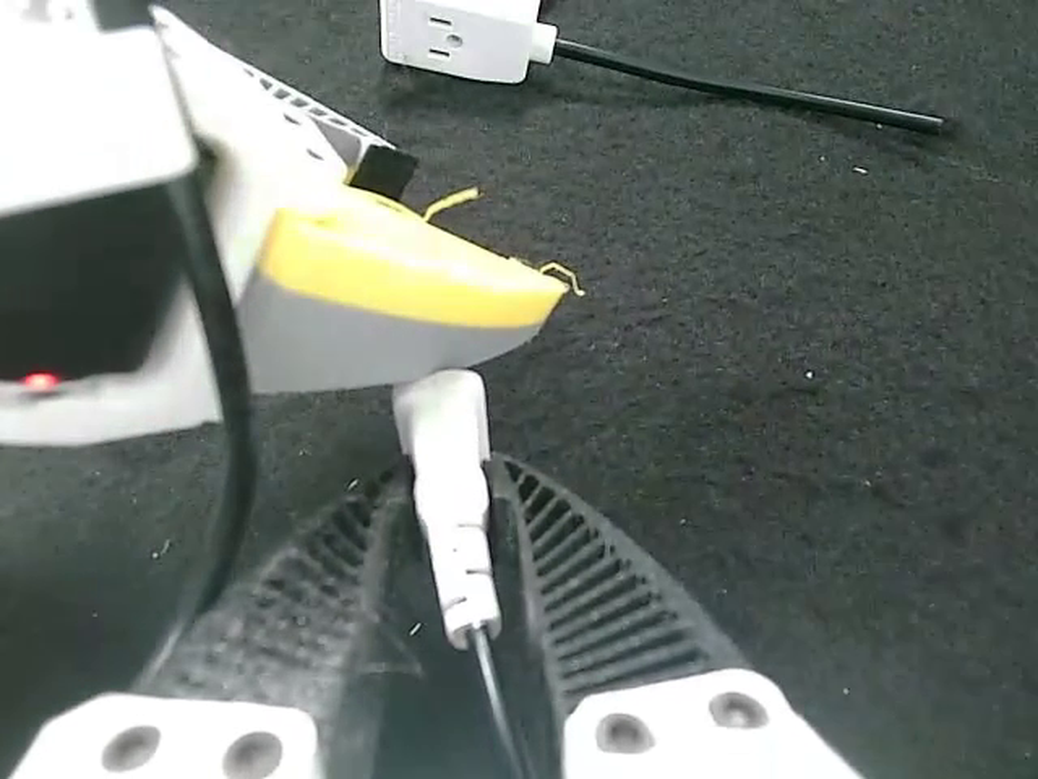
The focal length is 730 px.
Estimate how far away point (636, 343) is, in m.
0.211
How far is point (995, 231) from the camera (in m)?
0.234
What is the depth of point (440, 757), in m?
0.152
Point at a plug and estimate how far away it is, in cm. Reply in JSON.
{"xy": [441, 426], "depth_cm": 12.0}
